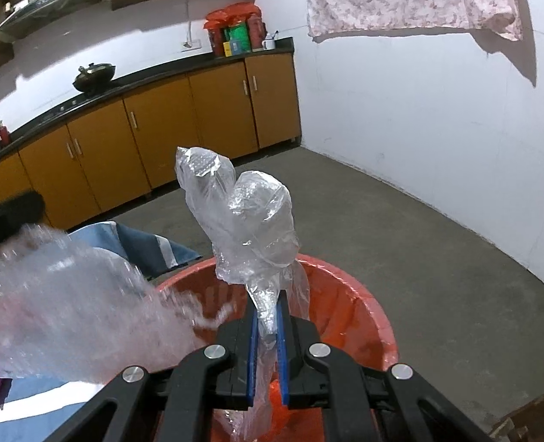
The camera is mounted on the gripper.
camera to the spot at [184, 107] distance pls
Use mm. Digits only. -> 1461
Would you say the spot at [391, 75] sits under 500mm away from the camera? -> No.
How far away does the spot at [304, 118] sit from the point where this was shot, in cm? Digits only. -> 183
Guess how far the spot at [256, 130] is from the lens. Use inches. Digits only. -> 70
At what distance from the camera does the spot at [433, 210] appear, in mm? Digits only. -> 1153
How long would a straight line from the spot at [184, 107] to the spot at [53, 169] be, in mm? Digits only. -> 914
